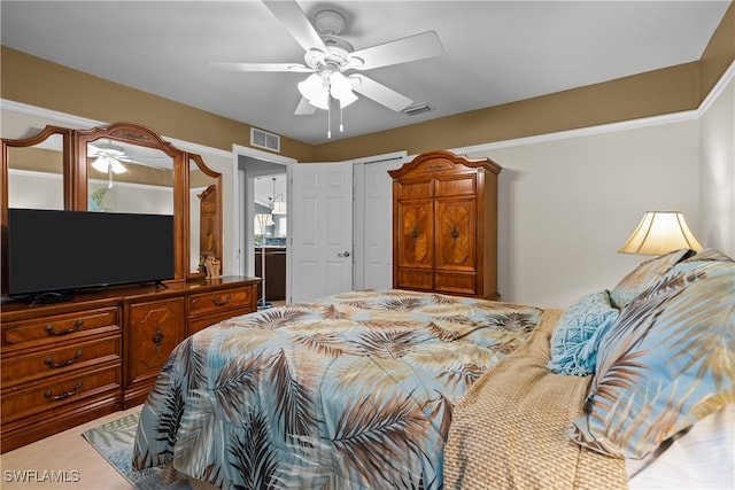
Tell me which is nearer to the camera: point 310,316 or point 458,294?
point 310,316

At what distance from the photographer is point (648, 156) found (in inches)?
119

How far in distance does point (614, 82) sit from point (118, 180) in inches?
168

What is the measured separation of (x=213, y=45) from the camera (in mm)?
2557

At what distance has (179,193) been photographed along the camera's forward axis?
3.43m

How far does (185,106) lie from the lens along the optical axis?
143 inches

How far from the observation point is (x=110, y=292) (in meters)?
2.77

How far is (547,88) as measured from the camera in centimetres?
332

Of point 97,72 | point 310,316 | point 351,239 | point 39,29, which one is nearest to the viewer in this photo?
point 310,316

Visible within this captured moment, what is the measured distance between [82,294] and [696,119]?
15.8 ft

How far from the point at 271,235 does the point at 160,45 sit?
6.26 metres

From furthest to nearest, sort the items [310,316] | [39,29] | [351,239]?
[351,239] → [39,29] → [310,316]

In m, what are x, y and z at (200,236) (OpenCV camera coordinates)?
(-1.64, -0.08, 3.60)

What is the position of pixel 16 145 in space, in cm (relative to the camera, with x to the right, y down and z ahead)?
(-244, -70, 255)

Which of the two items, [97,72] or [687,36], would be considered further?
[97,72]

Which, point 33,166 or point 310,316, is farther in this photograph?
point 33,166

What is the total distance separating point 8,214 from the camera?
234 cm

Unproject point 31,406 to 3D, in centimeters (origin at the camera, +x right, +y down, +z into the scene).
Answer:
(-202, 97, 220)

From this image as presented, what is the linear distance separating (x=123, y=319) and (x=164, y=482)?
1.29m

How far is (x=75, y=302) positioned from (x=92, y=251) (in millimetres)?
432

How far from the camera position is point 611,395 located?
0.83m

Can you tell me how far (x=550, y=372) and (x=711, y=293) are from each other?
1.62 feet

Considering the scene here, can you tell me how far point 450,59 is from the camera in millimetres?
2746
